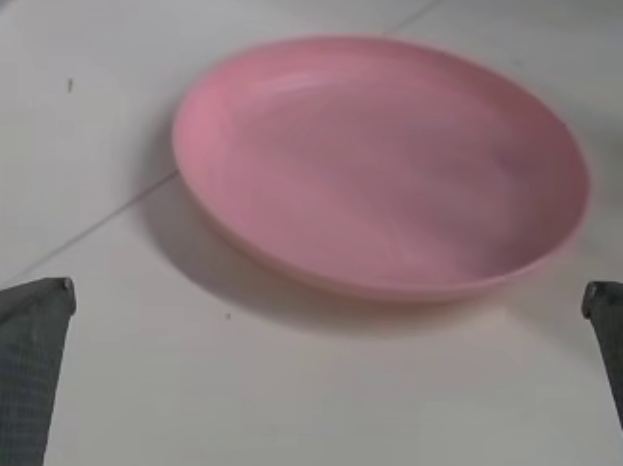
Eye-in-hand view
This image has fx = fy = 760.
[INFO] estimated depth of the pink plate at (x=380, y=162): 0.37 m.
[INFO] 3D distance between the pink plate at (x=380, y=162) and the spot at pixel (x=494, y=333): 0.11 m.
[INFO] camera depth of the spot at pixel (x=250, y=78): 0.40 m.
